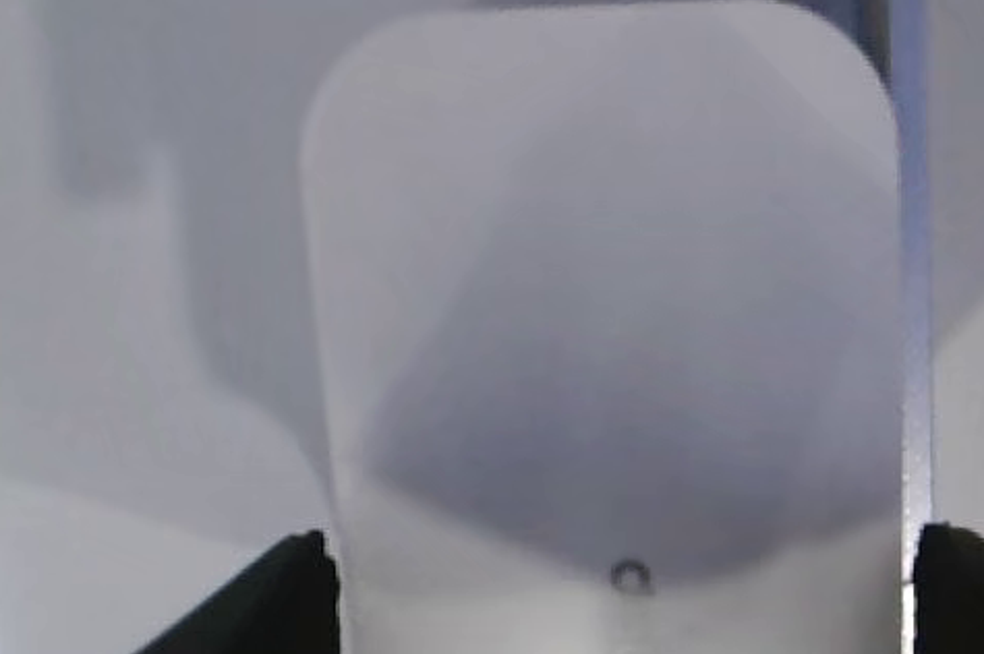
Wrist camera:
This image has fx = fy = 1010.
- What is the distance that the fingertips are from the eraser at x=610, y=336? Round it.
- 3 cm
